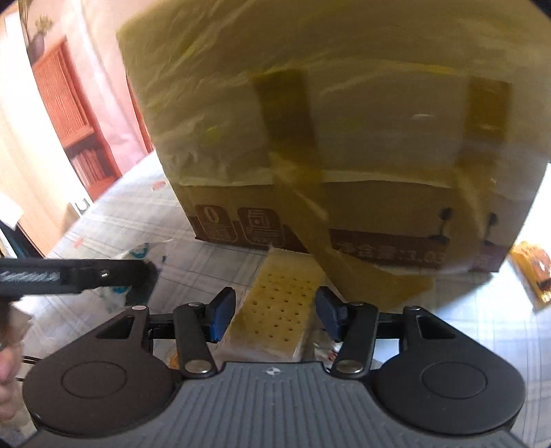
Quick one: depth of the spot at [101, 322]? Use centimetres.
20.7 centimetres
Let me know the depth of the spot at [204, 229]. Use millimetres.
240 millimetres
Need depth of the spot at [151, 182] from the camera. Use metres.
0.403 metres
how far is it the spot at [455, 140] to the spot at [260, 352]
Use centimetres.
15.7 centimetres
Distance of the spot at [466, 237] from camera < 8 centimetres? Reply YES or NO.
NO
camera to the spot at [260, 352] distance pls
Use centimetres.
13.2 centimetres
